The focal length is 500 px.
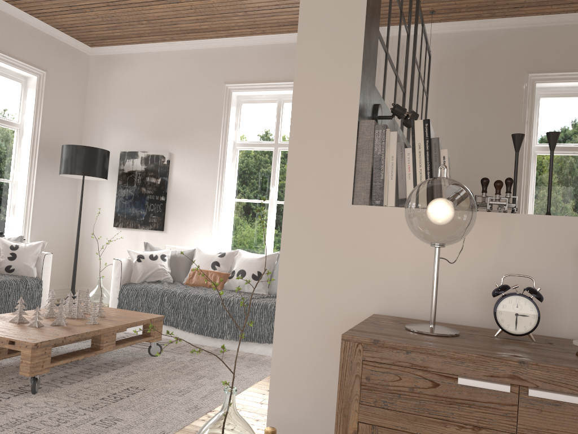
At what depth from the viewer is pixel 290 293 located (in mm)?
1635

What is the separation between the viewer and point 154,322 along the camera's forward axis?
3626 mm

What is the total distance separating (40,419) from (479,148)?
4.02 metres

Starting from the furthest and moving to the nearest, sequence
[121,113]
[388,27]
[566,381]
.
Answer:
[121,113] → [388,27] → [566,381]

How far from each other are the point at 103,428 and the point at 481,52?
4.34 m

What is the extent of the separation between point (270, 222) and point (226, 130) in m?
1.14

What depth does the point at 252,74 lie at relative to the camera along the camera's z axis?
548 centimetres

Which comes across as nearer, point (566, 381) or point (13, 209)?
point (566, 381)

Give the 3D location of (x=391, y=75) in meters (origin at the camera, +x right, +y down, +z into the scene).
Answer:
(0.56, -0.77, 2.72)

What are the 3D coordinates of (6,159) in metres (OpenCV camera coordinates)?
(-3.09, -0.63, 5.48)

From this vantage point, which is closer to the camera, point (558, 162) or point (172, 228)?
point (558, 162)

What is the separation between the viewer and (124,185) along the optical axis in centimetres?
592

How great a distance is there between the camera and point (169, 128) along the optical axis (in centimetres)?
580

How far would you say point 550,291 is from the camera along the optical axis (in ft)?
4.52

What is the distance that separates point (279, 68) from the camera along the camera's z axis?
5.37m

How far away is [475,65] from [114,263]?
150 inches

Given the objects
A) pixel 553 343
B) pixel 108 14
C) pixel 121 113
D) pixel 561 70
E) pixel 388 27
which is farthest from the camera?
pixel 121 113

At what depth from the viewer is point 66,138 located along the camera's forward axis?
599 centimetres

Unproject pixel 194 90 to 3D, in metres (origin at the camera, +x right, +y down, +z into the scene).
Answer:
(-1.08, -1.44, 5.72)

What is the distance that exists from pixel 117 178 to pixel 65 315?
311 cm

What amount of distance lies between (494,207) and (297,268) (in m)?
3.45

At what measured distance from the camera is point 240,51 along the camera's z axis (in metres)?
5.54

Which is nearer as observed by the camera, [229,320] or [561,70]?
[229,320]
